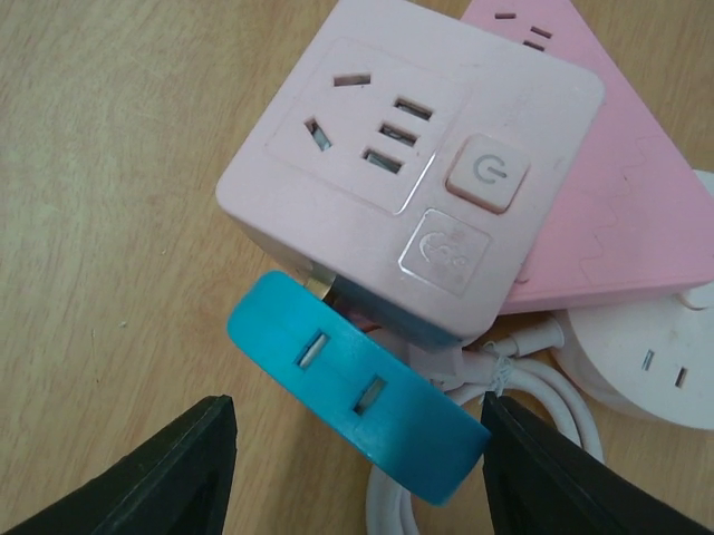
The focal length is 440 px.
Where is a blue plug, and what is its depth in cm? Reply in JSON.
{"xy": [357, 385], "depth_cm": 8.0}
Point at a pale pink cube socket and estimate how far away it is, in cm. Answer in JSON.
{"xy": [413, 167], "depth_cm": 8.2}
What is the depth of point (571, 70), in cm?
8.4
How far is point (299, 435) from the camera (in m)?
0.165
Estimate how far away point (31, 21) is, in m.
0.147
